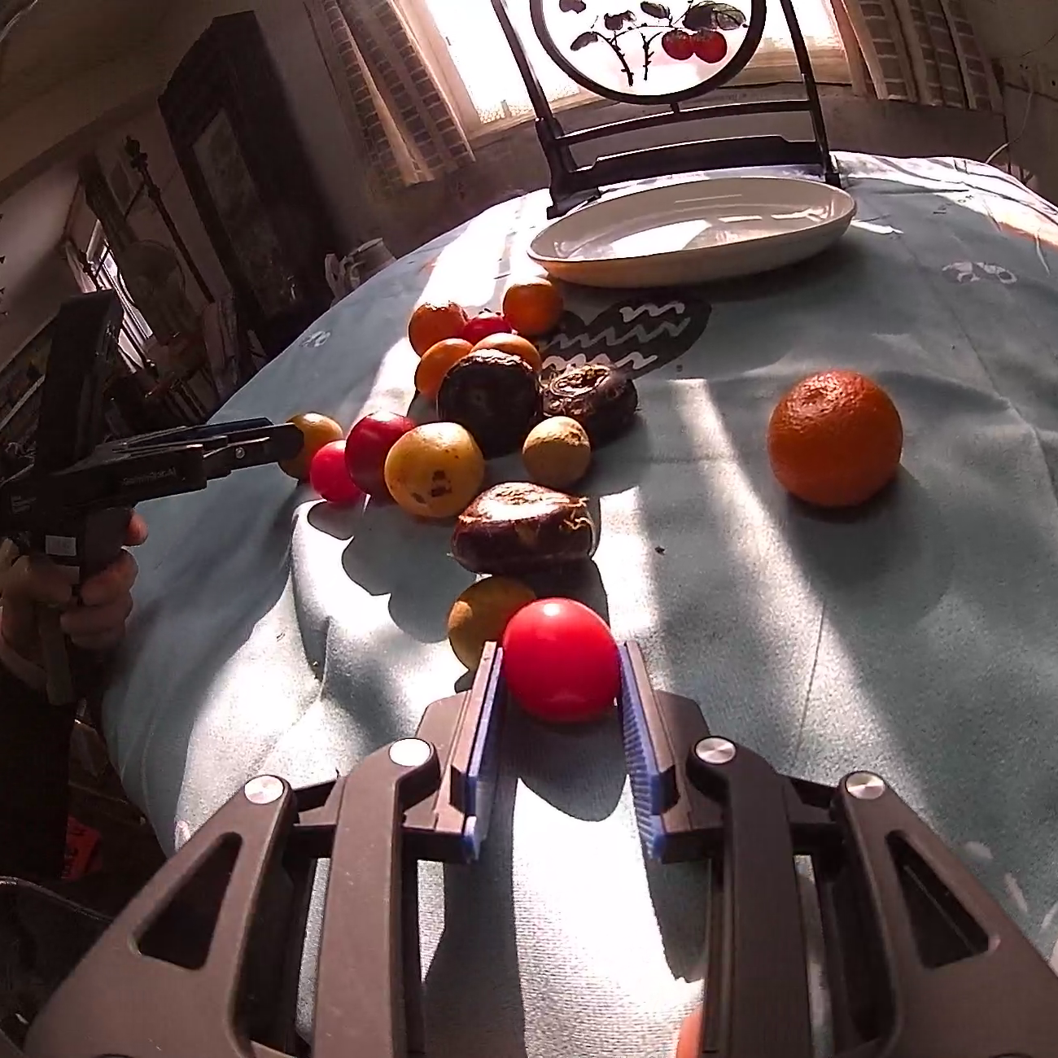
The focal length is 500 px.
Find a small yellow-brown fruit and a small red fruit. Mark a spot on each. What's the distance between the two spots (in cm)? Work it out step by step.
Small yellow-brown fruit: at (483, 614), depth ≈ 13.2 cm
Small red fruit: at (562, 660), depth ≈ 10.5 cm
Difference in the image plane ≈ 2.2 cm
Depth difference = 13.2 - 10.5 = 2.7 cm
Straight-line distance = √(difference in the image plane² + depth difference²) = √(2.2² + 2.7²) = 3.5 cm
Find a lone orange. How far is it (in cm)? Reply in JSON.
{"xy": [833, 437], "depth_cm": 12.6}
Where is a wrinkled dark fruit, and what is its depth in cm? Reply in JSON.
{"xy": [525, 527], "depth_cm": 13.8}
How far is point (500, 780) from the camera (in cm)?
10.6
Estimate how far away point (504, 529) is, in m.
0.139
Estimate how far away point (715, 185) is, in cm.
38.3
